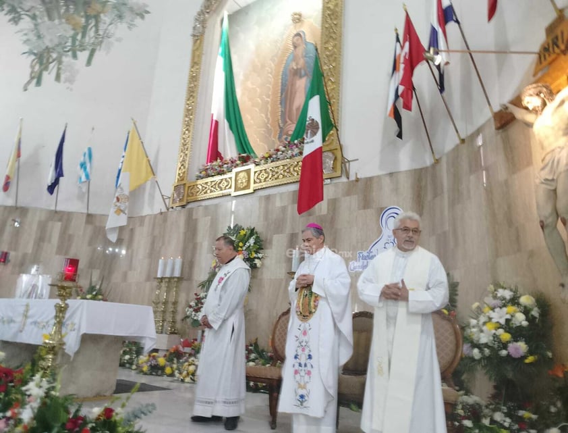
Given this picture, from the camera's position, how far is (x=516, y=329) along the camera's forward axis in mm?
3443

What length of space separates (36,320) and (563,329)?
16.4 ft

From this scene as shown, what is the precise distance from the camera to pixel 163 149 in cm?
1010

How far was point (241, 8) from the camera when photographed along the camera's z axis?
10.7 metres

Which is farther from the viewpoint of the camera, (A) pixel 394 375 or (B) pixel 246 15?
(B) pixel 246 15

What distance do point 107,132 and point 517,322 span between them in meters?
9.51

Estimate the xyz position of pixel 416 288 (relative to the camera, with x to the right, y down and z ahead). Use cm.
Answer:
(99, 54, 320)

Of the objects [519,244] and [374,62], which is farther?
[374,62]

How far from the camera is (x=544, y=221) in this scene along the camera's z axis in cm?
346

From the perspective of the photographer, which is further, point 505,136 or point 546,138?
point 505,136

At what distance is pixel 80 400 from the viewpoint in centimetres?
432

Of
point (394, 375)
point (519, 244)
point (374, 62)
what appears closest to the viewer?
point (394, 375)

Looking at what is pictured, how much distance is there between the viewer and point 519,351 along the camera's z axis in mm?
3322

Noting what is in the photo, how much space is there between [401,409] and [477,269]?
2.24 m

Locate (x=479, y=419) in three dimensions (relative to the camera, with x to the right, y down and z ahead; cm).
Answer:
(162, 168, 353)

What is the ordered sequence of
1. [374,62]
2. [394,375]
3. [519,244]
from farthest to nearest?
[374,62]
[519,244]
[394,375]

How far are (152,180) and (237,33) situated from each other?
4.23 m

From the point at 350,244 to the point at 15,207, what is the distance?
7.38 m

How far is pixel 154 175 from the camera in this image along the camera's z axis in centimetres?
944

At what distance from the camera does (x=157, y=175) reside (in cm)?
996

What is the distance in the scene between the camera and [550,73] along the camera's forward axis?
12.0ft

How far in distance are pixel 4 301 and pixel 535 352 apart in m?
5.45

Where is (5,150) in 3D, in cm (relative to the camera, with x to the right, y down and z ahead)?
(-607, -142, 928)
